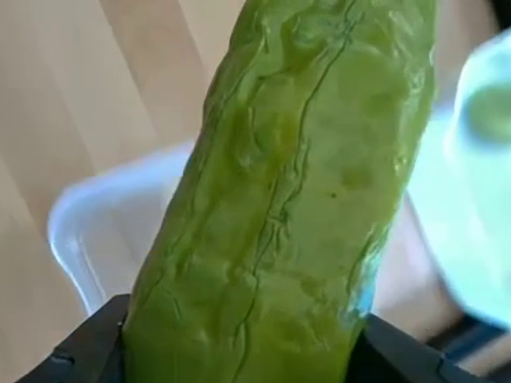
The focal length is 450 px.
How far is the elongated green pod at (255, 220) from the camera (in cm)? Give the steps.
Real size ≈ 3.9 cm
Edges: (173, 194), (379, 260)
Size in the image = √((379 − 173)² + (260 − 194)²) = 216 px
Distance from the camera = focal length × real size ÷ size in the image = 450 × 3.9 ÷ 216 = 8.1 cm
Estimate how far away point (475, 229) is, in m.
0.299
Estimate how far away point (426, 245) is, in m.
0.341
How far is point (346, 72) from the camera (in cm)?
7.8
